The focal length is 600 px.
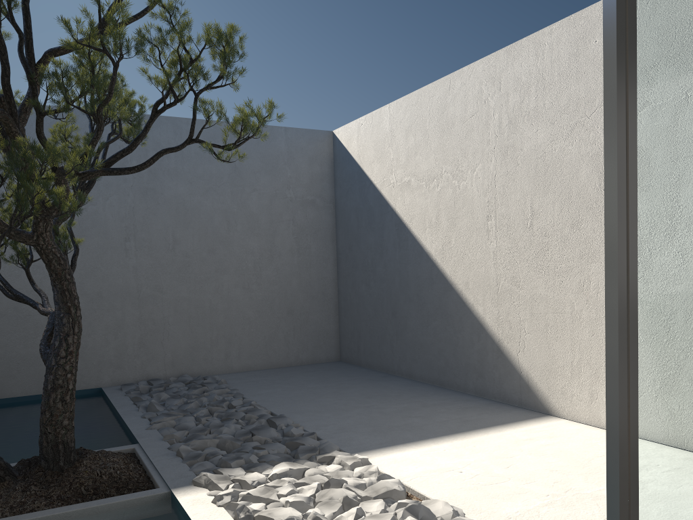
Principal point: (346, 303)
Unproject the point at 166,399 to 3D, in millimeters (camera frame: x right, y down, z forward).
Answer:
(-1530, 820, 5096)

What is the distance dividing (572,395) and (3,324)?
5007 mm

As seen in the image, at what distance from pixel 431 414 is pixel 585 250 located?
160 cm

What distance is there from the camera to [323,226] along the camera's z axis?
7108 mm

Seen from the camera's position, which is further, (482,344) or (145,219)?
(145,219)

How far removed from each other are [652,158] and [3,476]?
3.29 metres

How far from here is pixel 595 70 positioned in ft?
12.7

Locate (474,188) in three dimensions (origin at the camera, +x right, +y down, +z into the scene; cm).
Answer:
(106, -95, 496)

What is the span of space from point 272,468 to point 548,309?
2.29m

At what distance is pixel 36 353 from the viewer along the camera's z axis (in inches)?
226

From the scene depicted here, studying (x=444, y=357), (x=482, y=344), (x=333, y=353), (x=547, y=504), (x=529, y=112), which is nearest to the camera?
(x=547, y=504)

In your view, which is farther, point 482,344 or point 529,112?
point 482,344

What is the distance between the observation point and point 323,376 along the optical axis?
6.22m

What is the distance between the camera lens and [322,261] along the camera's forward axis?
7117 millimetres

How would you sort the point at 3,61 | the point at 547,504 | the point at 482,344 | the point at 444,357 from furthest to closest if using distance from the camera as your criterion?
the point at 444,357 > the point at 482,344 > the point at 547,504 > the point at 3,61

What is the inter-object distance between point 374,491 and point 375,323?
3.66 m

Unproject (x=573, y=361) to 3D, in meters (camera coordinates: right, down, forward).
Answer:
(1.57, 0.40, 4.14)

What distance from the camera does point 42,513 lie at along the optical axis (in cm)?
284

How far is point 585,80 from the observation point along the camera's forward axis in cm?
393

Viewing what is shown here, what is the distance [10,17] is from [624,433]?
2.86 meters

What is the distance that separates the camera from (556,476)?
10.2ft

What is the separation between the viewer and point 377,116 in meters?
6.22

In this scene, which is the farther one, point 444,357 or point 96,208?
point 96,208
